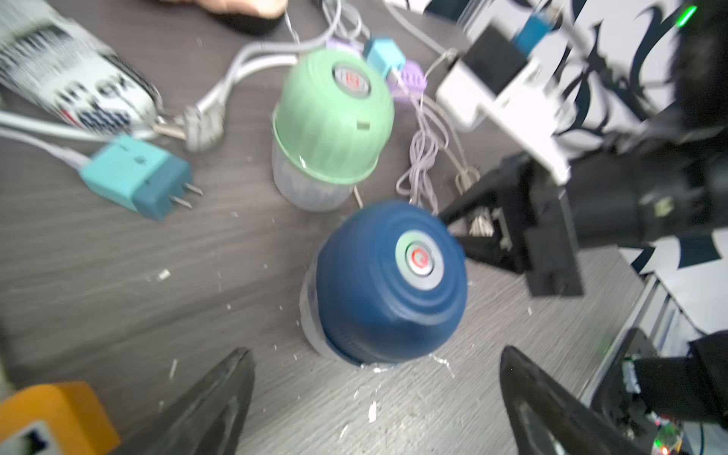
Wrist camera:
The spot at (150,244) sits 18 cm from the camera.
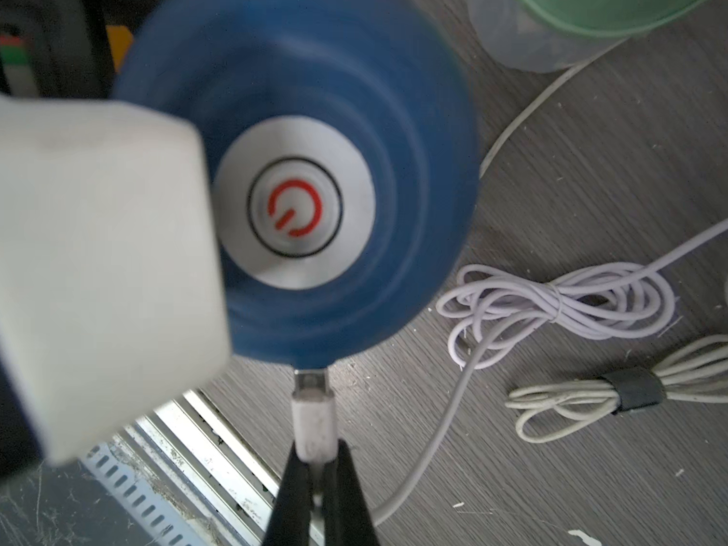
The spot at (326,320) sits 7 cm from the camera.
